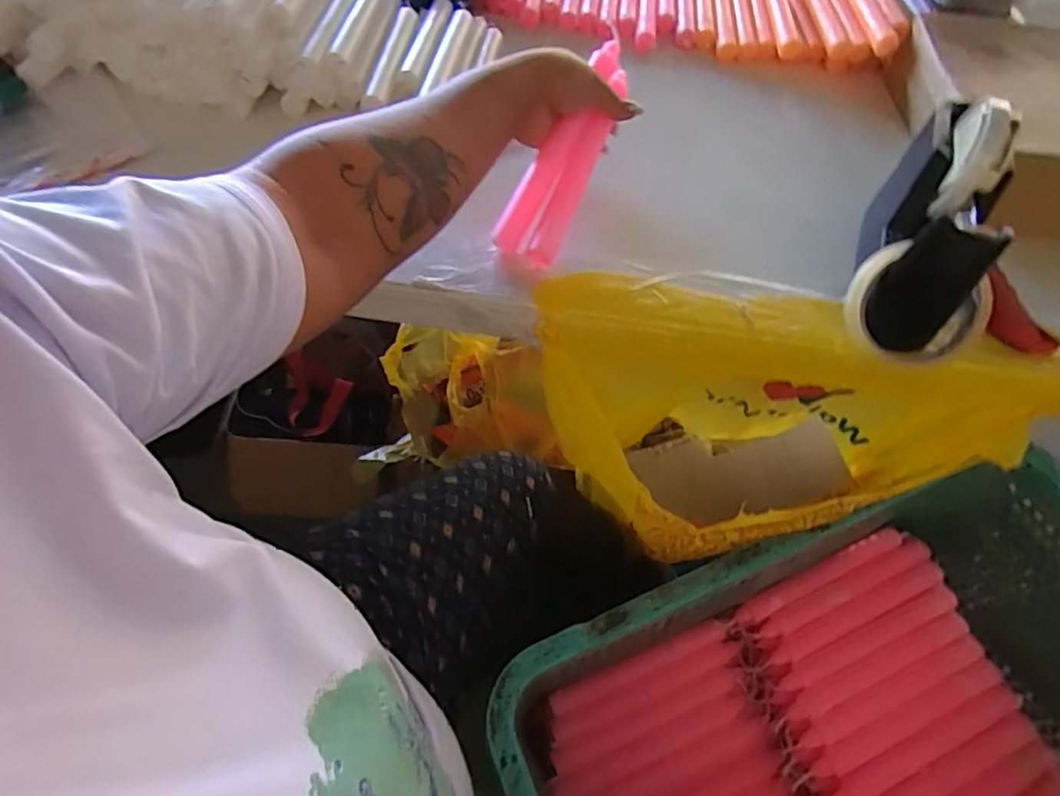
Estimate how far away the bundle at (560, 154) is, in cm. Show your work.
Edge pixels: (618, 40), (510, 260)
True span ≈ 20.1 cm
Span in pixels = sqrt((618 - 510)^2 + (260 - 40)^2) = 245 px
Focal length ≈ 600 px
Distance = focal length * true span / span in pixels = 600 * 20.1 / 245 = 49.2 cm
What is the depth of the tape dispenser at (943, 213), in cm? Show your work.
Edge pixels: (999, 99), (880, 352)
True span ≈ 19.3 cm
Span in pixels = sqrt((999 - 880)^2 + (352 - 99)^2) = 280 px
Distance = focal length * true span / span in pixels = 600 * 19.3 / 280 = 41.4 cm
